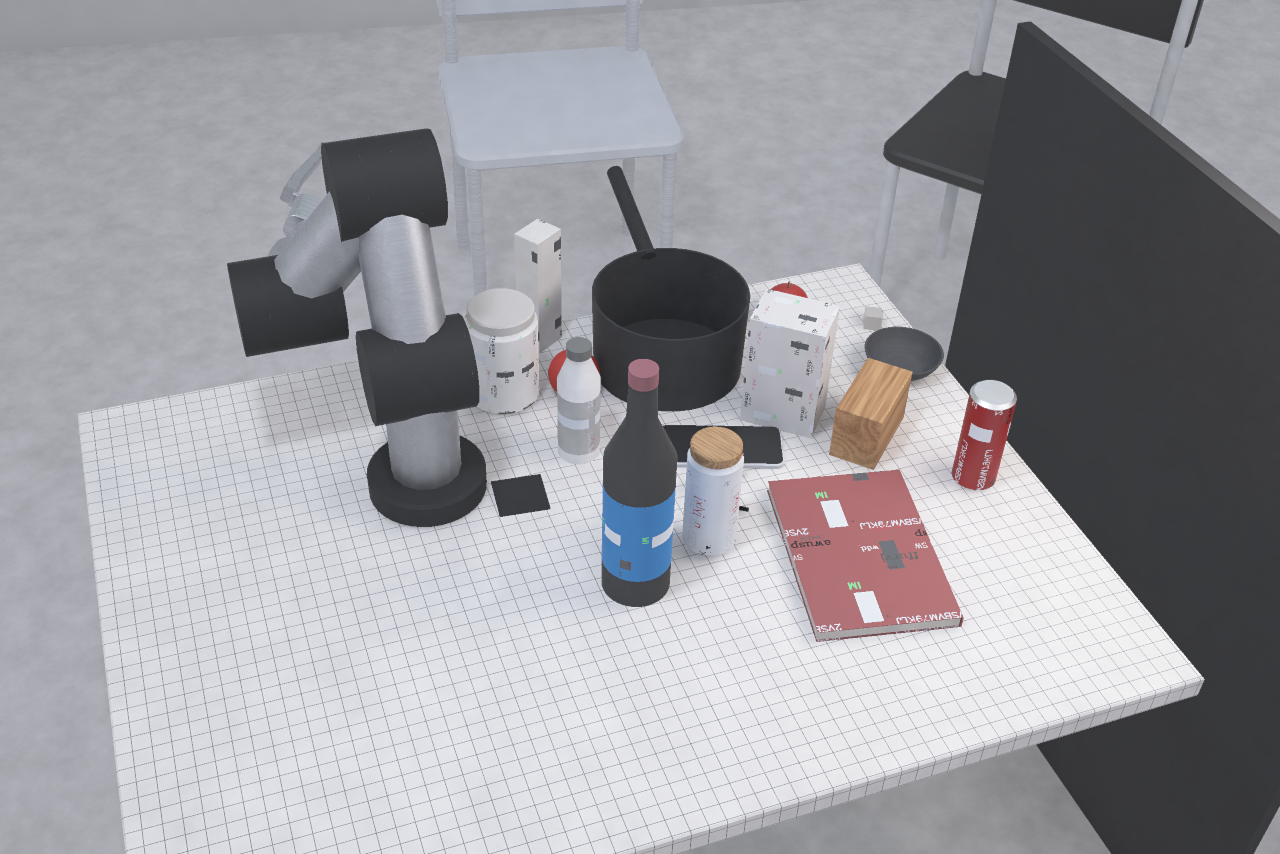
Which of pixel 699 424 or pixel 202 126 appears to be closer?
pixel 699 424

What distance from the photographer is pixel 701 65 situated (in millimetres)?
3993

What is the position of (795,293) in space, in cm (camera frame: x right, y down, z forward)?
(20.8, -17.8, 192.6)

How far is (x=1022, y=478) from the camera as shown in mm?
1742

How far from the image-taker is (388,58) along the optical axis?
3971mm

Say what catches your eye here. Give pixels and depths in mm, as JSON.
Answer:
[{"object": "block", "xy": [872, 318], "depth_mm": 1946}, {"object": "bottle", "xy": [578, 404], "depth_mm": 1676}]

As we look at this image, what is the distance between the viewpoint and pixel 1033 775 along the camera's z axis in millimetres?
2230

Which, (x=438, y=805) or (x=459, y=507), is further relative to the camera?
(x=459, y=507)

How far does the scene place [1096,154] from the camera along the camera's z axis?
1818 mm

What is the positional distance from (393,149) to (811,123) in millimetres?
2421

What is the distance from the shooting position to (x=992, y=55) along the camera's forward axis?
408.9 centimetres

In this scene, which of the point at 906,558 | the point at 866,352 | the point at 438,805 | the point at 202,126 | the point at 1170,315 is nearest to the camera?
the point at 438,805

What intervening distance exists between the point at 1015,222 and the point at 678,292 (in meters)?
0.496

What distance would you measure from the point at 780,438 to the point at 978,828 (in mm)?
775

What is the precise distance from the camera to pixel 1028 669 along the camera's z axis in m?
1.516

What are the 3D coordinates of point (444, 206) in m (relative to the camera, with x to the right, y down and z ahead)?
(-0.206, -0.233, 1.523)

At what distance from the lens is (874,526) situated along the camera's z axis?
5.412ft

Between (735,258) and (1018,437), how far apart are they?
4.135ft
